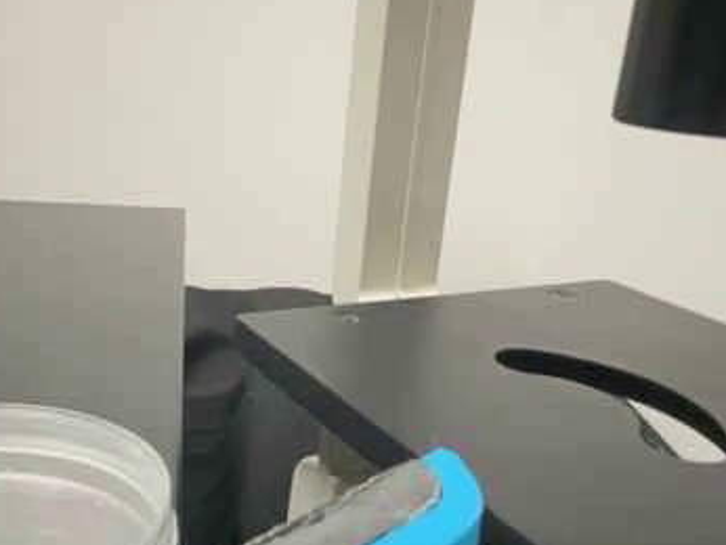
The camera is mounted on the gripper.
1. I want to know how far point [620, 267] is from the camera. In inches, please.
It's roughly 41.8 inches from the lens.
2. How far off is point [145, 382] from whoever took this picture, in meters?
0.309 meters.
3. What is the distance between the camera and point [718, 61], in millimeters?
Around 234 millimeters.
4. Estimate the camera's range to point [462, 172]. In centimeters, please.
That's 101.7 centimeters.
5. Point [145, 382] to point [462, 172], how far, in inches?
I'd say 29.4 inches.
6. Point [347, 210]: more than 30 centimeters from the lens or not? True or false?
True
